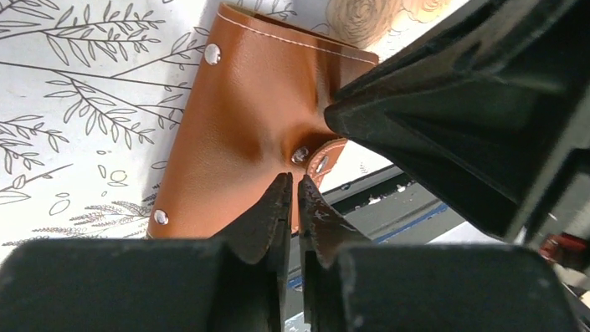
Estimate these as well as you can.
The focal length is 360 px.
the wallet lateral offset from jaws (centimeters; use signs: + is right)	-1.6
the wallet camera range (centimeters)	14.2
